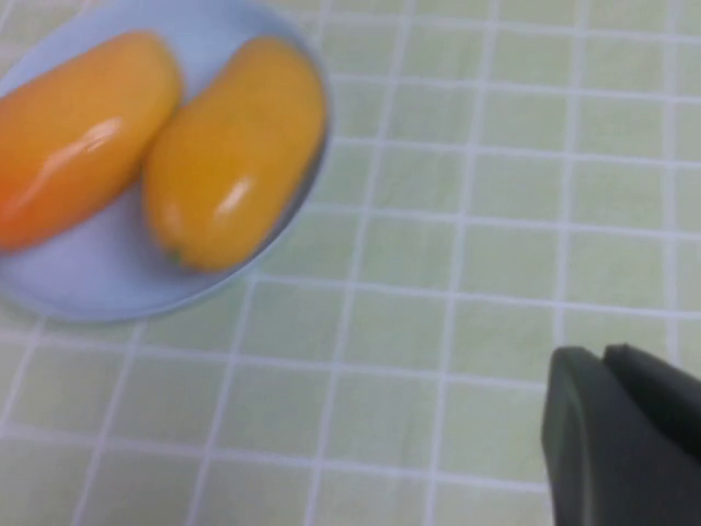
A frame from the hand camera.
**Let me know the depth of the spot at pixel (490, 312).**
33.0 centimeters.

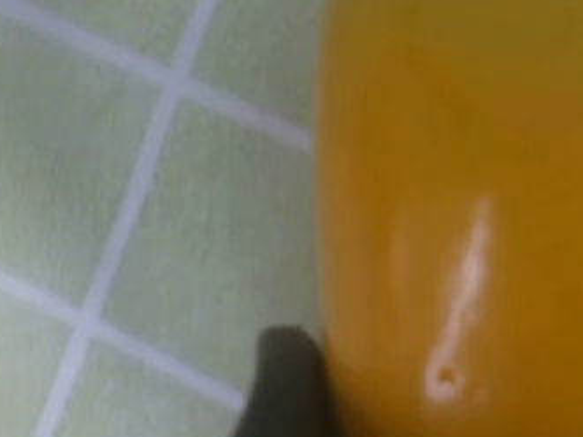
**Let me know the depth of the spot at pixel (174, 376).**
17.3 centimeters.

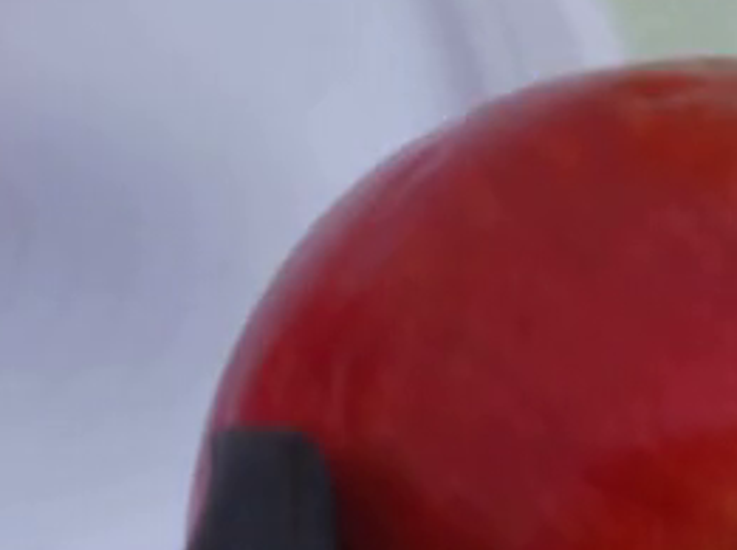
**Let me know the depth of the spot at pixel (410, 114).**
21.9 centimeters.

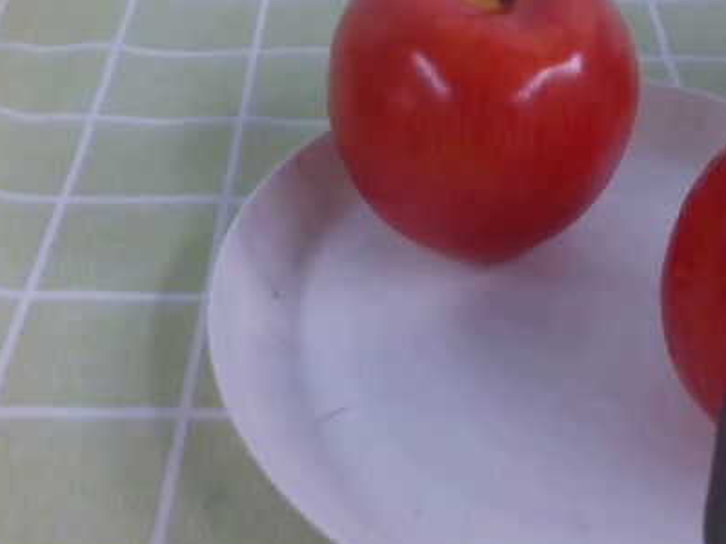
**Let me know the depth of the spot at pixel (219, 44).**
39.2 centimeters.

